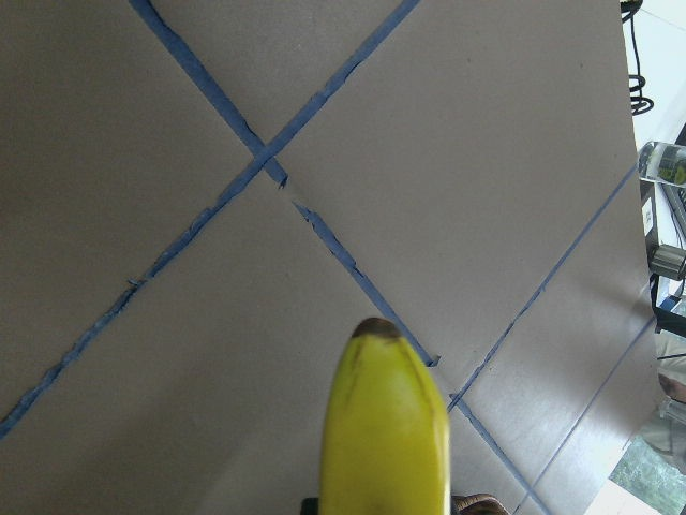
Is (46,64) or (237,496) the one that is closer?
(46,64)

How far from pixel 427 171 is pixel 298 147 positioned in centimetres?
13.1

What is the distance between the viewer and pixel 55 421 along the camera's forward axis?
0.293 m

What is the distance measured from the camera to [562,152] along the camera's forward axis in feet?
1.763

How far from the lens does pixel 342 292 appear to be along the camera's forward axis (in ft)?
1.328

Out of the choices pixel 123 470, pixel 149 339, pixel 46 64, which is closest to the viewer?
pixel 46 64

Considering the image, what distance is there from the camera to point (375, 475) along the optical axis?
0.484 ft

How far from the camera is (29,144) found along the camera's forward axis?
9.42 inches

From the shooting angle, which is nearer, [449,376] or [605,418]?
[449,376]

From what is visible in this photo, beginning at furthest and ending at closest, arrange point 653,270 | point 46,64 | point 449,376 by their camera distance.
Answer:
point 653,270
point 449,376
point 46,64

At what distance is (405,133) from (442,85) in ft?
0.165

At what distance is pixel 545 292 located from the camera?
24.56 inches

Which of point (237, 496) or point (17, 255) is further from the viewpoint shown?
point (237, 496)

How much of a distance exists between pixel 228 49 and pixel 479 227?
0.302 metres

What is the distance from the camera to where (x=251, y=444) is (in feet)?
1.312

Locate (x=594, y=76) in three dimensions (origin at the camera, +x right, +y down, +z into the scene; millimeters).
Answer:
(265, -194, 526)

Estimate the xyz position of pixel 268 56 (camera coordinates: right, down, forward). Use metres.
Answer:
(-0.045, -0.122, 0.299)

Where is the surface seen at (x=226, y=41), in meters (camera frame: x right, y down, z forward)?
(-0.066, -0.123, 0.280)

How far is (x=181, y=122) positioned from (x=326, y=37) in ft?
0.360

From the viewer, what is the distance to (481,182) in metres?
0.469

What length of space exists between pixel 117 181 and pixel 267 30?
0.123 metres

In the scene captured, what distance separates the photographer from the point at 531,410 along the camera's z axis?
0.724m

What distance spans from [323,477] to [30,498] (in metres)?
0.243
